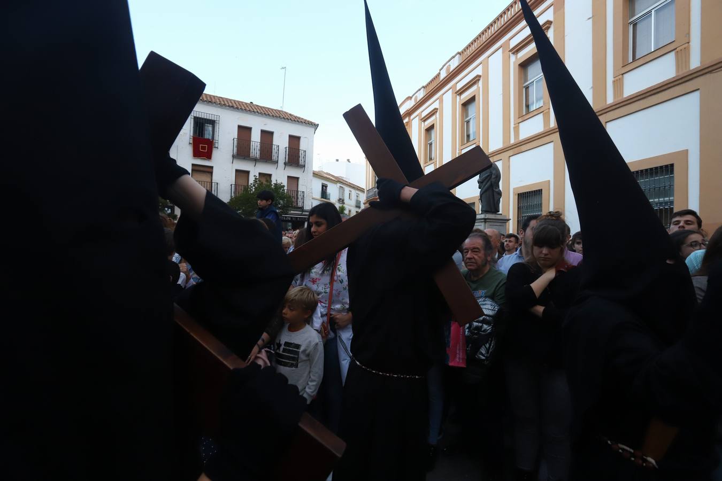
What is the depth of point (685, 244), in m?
3.217
